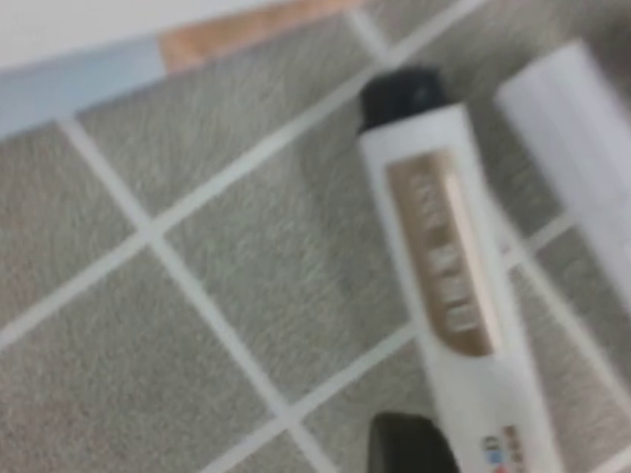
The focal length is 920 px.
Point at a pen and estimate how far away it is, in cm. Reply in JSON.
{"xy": [475, 356], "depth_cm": 14.0}
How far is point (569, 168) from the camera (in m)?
0.147
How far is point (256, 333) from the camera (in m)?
0.153
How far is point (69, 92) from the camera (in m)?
0.149
